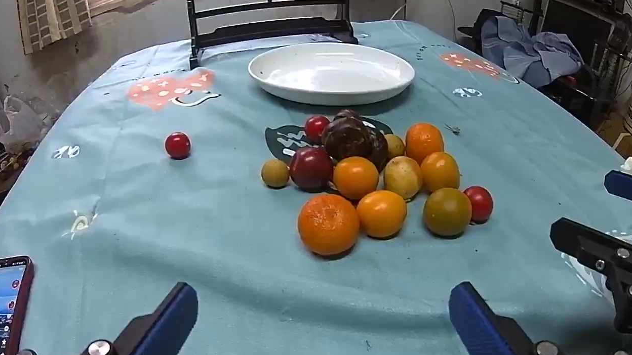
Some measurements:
(1) Before the grasp: does the smooth orange fruit located at 328,220 fit within a 100 millimetres grip aperture?
Solution: Yes.
(2) how far is the white plate located at 317,74 from the smooth orange fruit located at 328,220 in real life
Measure in mm. Digits only.
Solution: 351
